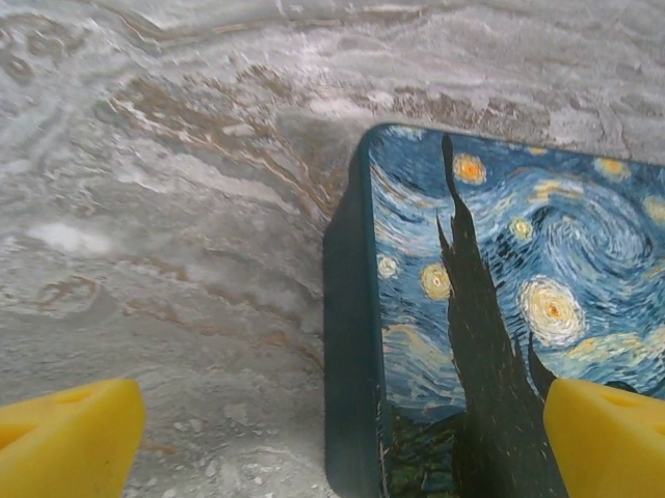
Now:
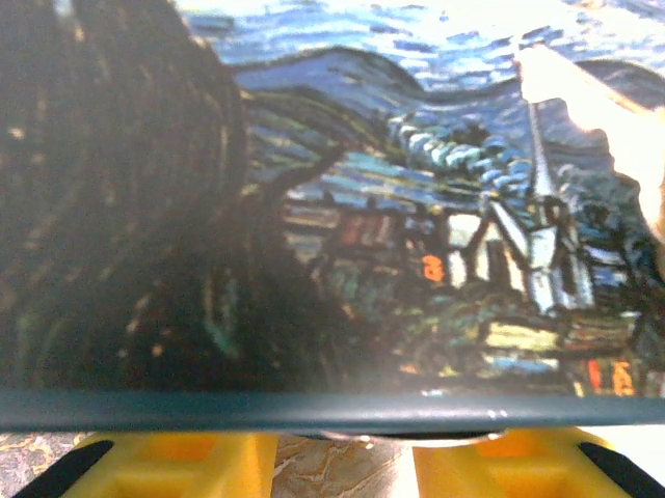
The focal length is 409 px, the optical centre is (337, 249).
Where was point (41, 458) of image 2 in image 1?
out of view
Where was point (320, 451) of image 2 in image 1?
out of view
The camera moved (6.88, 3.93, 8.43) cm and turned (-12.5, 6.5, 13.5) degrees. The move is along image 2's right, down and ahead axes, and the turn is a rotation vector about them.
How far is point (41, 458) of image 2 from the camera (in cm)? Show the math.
In image 1: out of view, so can't triangulate
Estimated depth: about 9.4 cm
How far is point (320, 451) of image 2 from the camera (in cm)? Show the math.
In image 1: out of view, so can't triangulate
Estimated depth: about 10.2 cm
